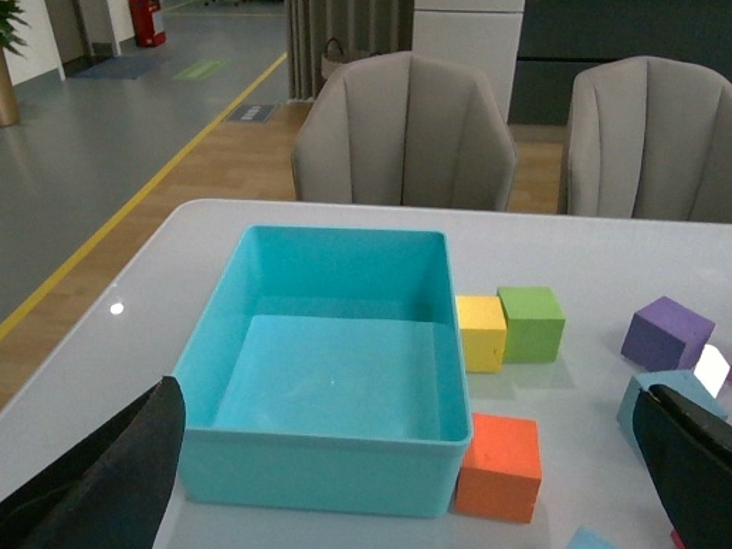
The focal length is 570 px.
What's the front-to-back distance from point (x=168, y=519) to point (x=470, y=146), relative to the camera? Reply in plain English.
Around 58.2 cm deeper.
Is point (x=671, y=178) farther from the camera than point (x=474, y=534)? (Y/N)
Y.
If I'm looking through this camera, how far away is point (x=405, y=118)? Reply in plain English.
Somewhere near 105.3 cm.
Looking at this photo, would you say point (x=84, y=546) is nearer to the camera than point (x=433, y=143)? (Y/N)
Y.
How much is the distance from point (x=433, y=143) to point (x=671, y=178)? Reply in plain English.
Straight line: 45.2 cm.
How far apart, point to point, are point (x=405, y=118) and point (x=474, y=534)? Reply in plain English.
It's about 78.5 cm.
